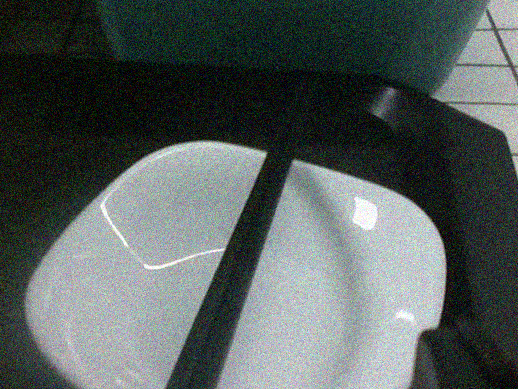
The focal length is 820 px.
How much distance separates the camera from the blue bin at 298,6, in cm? 37.5
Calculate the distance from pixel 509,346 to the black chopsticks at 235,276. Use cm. 9.1
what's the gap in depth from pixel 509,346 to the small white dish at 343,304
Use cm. 4.0
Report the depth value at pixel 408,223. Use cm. 29.7
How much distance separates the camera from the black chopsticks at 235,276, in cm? 28.2
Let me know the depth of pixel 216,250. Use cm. 31.7
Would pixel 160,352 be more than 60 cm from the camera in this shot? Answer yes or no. no
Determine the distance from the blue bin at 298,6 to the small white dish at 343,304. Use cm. 14.8
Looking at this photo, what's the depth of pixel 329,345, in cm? 29.0
